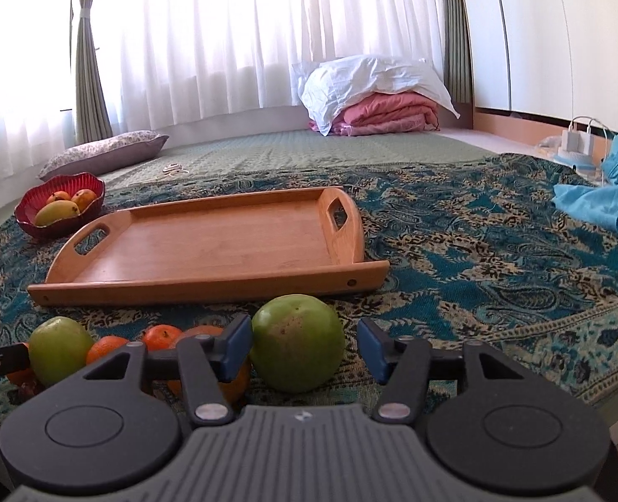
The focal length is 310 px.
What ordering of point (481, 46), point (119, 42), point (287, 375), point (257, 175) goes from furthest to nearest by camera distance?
point (119, 42) → point (481, 46) → point (257, 175) → point (287, 375)

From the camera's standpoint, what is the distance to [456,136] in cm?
120.2

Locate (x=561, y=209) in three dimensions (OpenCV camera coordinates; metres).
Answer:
(0.388, -0.062, 0.362)

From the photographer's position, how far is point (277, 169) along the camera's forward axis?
0.72m

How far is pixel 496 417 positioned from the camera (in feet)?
0.16

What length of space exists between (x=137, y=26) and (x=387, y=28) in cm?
148.1

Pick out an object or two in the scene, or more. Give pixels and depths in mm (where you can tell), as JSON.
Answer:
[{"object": "red bowl", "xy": [58, 206], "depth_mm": 455}, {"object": "empty wooden tray", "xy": [207, 248], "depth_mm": 345}, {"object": "blue cloth", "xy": [602, 193]}]

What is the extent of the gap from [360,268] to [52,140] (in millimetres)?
1805

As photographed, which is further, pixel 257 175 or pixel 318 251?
pixel 257 175

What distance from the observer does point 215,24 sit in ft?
4.49

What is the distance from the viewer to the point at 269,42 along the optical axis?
1.45 meters

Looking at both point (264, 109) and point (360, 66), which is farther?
point (264, 109)

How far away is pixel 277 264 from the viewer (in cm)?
30.3

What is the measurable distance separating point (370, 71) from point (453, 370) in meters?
1.52

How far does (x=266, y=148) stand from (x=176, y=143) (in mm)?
857

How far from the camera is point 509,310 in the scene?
20.9 centimetres

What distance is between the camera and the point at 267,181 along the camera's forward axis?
0.61 metres

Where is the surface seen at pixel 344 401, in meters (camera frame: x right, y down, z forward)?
(0.020, 0.085, 0.161)
